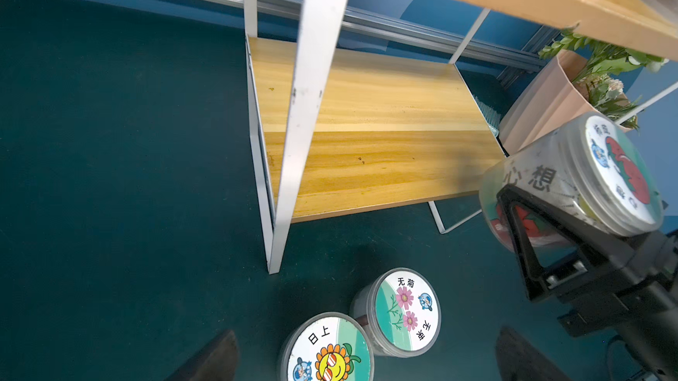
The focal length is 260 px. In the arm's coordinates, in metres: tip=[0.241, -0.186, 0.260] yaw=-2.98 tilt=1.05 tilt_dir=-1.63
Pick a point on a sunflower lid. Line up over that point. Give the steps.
Sunflower lid: pixel (329, 361)
Going straight down, the gripper lands at: (301, 338)
Offset right in the image ≈ 0.027 m
Offset up in the image ≈ -0.017 m
Image right, in the arm's axes = (cos(yaw), sin(yaw)) = (cos(-2.98), sin(-2.98)) = (-0.987, -0.161)
Image up, in the arm's axes = (-sin(yaw), cos(yaw)) = (0.161, -0.987)
Move = offset right * image right + offset up * image up = 0.027 * (-0.987, -0.161) + (-0.017) * (0.161, -0.987) = (-0.029, 0.012) m
Goal = tip + move = (0.241, -0.186) + (-0.029, 0.012) = (0.212, -0.174) m
Length of the move = sqrt((-0.029)^2 + 0.012^2) = 0.031 m
Lined up to begin with (within 0.02 m)? 0.031 >= 0.02, so no
